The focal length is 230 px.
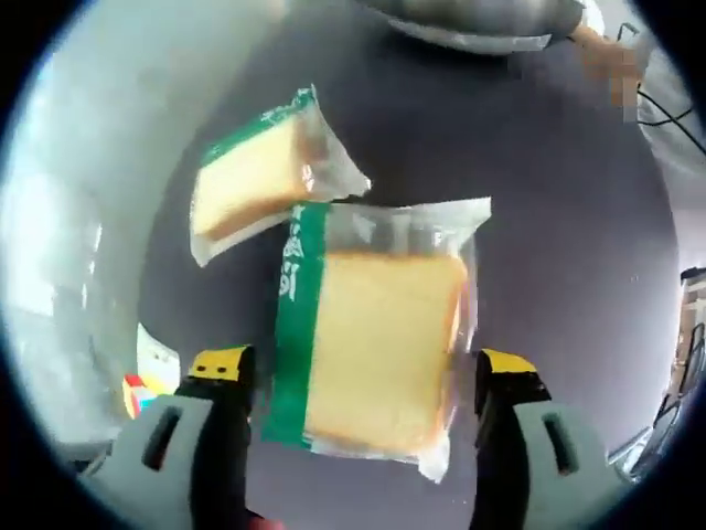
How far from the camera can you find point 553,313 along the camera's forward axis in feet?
0.367

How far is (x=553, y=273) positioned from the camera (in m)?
0.118

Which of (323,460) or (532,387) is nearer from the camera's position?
(532,387)

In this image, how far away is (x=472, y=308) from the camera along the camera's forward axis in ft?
0.410

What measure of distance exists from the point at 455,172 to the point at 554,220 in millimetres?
84

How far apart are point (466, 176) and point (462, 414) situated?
0.156 meters

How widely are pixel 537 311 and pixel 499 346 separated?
0.115 ft

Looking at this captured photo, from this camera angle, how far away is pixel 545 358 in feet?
0.348

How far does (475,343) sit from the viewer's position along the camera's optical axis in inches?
4.71

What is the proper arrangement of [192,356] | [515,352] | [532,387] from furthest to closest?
[192,356]
[515,352]
[532,387]

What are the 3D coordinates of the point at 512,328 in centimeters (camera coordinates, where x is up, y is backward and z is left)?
(-4.1, -11.8, -9.4)

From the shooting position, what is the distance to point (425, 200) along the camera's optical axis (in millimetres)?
146

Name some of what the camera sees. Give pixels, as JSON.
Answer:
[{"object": "glass wall", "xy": [66, 221]}, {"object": "metal bowl", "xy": [474, 20]}, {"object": "small colourful cube", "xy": [138, 392]}]

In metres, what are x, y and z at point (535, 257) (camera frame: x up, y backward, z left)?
(0.003, -0.124, -0.117)

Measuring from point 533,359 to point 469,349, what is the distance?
0.048 m

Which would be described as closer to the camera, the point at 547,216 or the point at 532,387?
the point at 532,387

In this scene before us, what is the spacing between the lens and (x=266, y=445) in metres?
0.131

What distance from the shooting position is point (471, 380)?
11.3 centimetres
